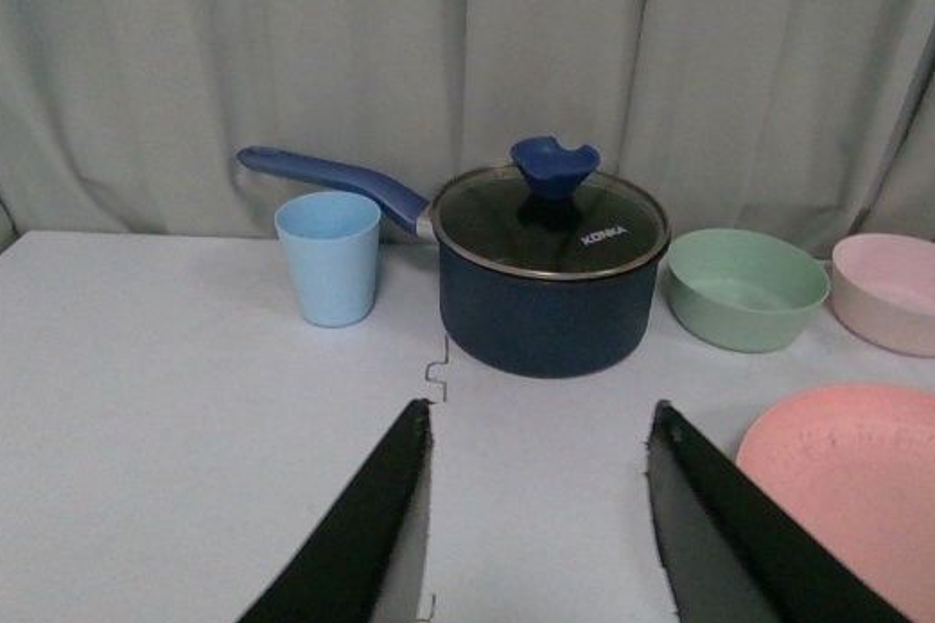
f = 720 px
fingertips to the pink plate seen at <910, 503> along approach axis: 19.9 cm
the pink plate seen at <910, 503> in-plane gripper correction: right by 24.5 cm, down by 25.2 cm
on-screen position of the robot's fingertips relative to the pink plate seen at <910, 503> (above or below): above
